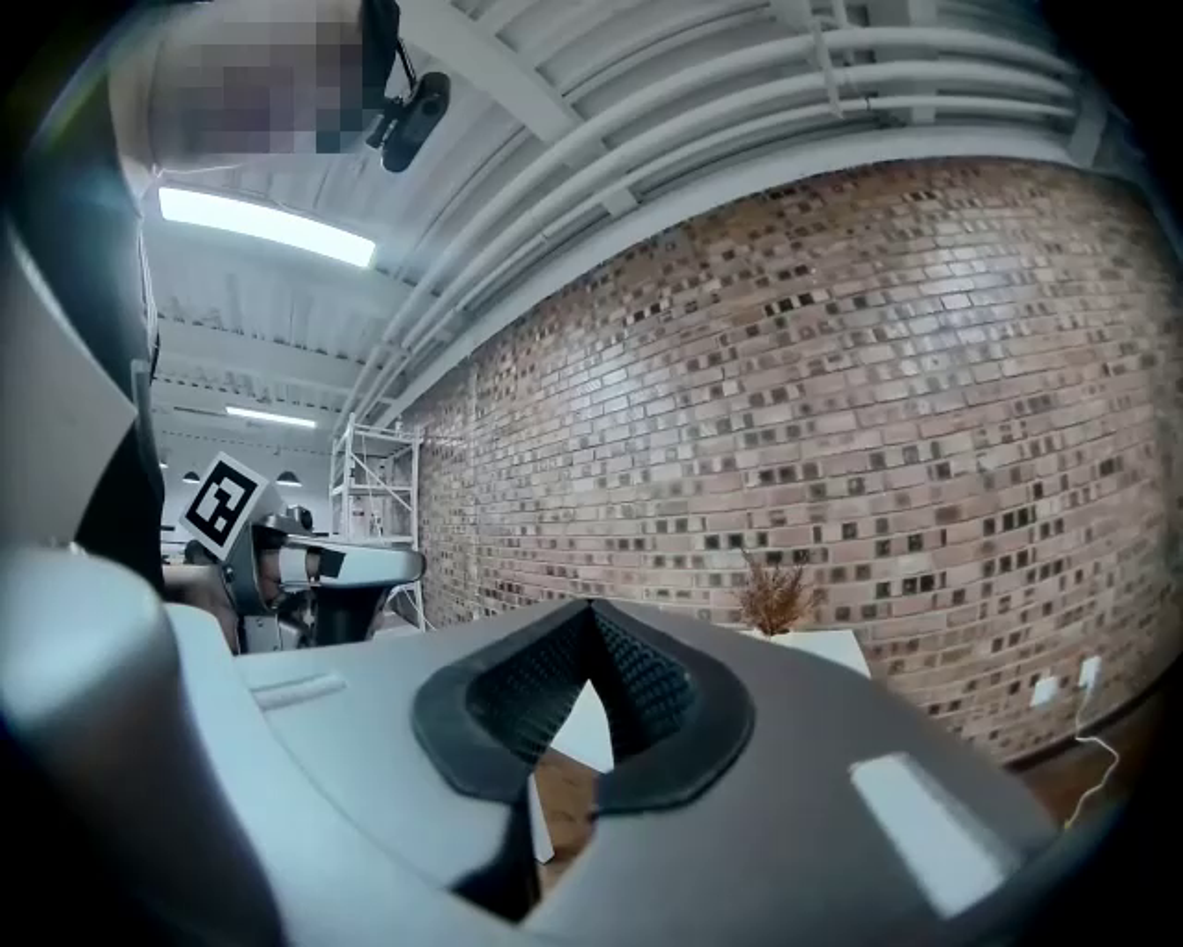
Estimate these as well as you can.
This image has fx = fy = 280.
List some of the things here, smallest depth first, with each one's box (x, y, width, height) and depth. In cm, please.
1. dried brown plant: [736, 549, 87, 87], 53.6 cm
2. white metal shelving rack: [329, 414, 96, 217], 210.5 cm

